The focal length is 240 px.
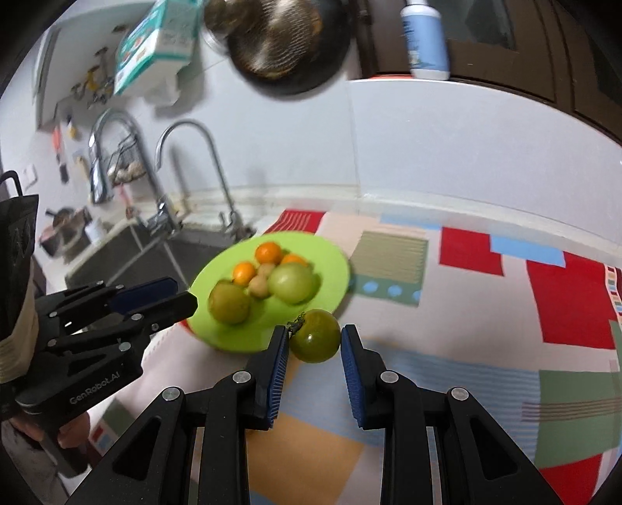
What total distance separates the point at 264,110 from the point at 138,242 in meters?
0.56

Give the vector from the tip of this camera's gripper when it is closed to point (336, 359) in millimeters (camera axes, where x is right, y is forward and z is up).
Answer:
(20, 93, -54)

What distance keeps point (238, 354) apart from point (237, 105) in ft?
1.45

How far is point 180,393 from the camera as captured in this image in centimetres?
6.6

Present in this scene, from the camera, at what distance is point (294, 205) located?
1.516 ft

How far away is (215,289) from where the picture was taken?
25.2 centimetres

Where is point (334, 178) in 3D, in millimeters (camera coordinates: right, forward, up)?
(36, 409, 159)

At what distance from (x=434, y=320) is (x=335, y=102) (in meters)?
0.34

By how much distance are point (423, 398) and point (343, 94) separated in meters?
0.39

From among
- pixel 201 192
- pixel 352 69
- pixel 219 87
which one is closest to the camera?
pixel 352 69

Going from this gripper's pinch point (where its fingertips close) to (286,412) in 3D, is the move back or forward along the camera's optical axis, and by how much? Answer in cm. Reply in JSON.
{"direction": "forward", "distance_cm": 5.5}

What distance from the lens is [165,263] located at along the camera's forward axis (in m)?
0.47

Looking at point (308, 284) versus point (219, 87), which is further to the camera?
point (219, 87)

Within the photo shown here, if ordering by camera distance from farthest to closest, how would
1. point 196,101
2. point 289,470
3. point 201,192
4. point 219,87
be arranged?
1. point 201,192
2. point 196,101
3. point 219,87
4. point 289,470

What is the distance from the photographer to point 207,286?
31.7 centimetres

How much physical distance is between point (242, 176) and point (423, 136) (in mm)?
380

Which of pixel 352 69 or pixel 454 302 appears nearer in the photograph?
pixel 454 302

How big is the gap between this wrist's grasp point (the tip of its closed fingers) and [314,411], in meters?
0.10

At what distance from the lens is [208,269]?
0.34 meters

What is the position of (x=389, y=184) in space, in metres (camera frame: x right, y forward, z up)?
(0.125, 0.371, 0.139)

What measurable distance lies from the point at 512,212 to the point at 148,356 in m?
0.57

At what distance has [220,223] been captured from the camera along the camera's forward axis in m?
0.53

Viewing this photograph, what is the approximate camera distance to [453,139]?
0.893 feet

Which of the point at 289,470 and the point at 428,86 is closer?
the point at 289,470

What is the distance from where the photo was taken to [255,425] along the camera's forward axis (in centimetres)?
6.6

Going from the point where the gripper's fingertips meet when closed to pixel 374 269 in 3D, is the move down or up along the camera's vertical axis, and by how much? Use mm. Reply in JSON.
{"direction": "up", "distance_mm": 33}

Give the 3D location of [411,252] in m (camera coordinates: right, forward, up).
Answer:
(0.141, 0.328, 0.021)
